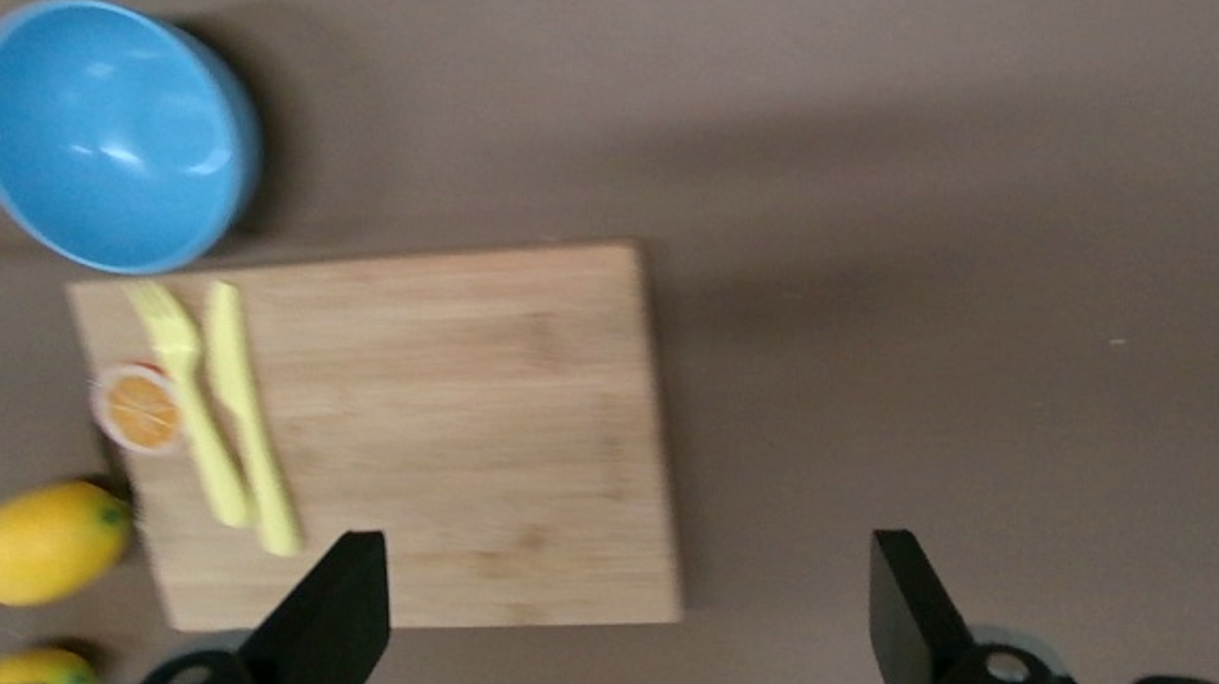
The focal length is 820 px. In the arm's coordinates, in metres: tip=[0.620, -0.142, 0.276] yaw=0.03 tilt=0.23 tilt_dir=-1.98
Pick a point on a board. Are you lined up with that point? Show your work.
Board: at (442, 421)
Spot straight below the gripper: (714, 199)
Error right in the picture ≈ -0.156 m
Error up in the picture ≈ -0.125 m
Picture right, in the arm's axes = (cos(yaw), sin(yaw)) = (cos(0.03), sin(0.03)) = (1.000, 0.030)
Picture up, in the arm's axes = (-sin(yaw), cos(yaw)) = (-0.030, 1.000)
Move = error right · picture right + error up · picture up = -0.156 · (1.000, 0.030) + (-0.125) · (-0.030, 1.000) = (-0.152, -0.130) m
New position = tip + move = (0.620, -0.142) + (-0.152, -0.130) = (0.468, -0.272) m
Distance to move = √((-0.152)² + (-0.130)²) = 0.200 m
Lined up (within 0.02 m)? 0.200 ≥ 0.02, so no
